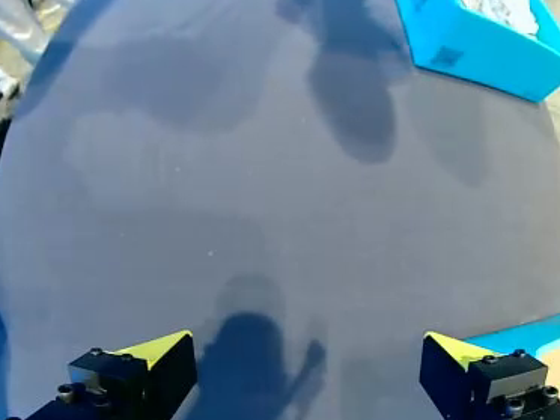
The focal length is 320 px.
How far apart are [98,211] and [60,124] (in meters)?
0.160

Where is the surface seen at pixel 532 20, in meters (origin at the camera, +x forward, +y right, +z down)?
(0.387, 0.478, -0.385)

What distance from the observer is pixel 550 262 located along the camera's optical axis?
1.193 feet

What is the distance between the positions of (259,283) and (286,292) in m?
0.030

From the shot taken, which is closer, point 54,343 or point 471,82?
point 54,343

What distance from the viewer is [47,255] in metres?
0.314

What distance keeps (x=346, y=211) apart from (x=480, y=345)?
0.733 feet

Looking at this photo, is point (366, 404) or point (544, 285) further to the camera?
point (544, 285)

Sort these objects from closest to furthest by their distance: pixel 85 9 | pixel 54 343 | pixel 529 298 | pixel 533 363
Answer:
pixel 533 363
pixel 54 343
pixel 529 298
pixel 85 9

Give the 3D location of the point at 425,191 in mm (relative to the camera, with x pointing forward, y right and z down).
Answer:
(374, 184, -24)

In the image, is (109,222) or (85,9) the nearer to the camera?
(109,222)

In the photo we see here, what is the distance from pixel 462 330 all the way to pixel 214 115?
0.413 meters

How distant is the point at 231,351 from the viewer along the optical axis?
1.005ft

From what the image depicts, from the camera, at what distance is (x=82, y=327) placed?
0.972 feet

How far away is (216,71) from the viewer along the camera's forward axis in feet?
1.311

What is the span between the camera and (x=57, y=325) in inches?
11.51

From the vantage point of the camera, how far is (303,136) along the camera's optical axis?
381 millimetres

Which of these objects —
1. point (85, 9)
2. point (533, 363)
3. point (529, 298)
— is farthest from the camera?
point (85, 9)

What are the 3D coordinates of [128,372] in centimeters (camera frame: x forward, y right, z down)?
(7.3, -4.3, 4.4)

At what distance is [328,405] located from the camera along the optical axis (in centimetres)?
29.5

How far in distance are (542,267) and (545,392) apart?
45.2cm

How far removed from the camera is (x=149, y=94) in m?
0.383

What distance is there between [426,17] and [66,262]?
59.7 centimetres
